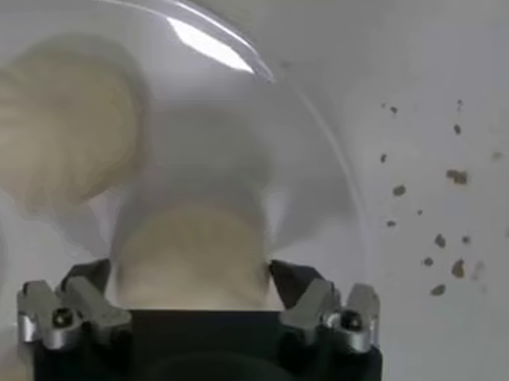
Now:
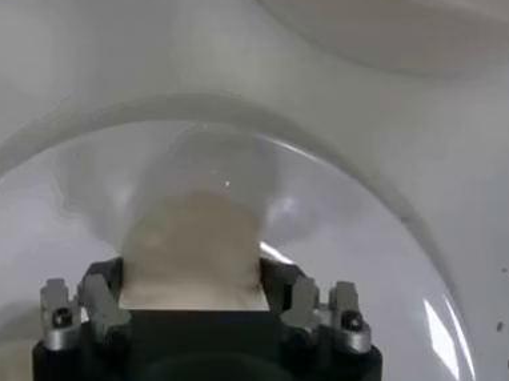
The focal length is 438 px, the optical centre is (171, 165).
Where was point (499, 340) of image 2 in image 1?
[383, 170]
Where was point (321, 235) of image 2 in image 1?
[195, 82]
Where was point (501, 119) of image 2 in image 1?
out of view
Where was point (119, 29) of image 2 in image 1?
out of view
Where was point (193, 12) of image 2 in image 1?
out of view
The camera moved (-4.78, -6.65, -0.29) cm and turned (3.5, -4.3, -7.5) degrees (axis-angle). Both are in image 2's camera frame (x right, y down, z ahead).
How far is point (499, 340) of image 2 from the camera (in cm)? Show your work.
In image 1: (383, 170)
Lens distortion: small
With the camera's turn undone = (383, 170) rotated by (-3.5, 4.3, 7.5) degrees = (422, 229)
Disparity in y = 229 - 340 = -111 px
Pixels from centre = 229 - 165 = 64 px
Depth = (focal length * move down - pixels from centre * move ahead) / disparity = (438 * (-6.65) - 64 * (-0.29)) / (-111) = (-2912.7 - (-18.56)) / (-111) = -2894.14 / (-111) = 26.1 cm
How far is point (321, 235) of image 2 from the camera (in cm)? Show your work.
In image 1: (195, 82)
Lens distortion: small
With the camera's turn undone = (195, 82) rotated by (-3.5, 4.3, 7.5) degrees = (237, 115)
Disparity in y = 115 - 235 = -120 px
Pixels from centre = 115 - 165 = -50 px
Depth = (focal length * move down - pixels from centre * move ahead) / disparity = (438 * (-6.65) - (-50) * (-0.29)) / (-120) = (-2912.7 - 14.5) / (-120) = -2927.2 / (-120) = 24.4 cm
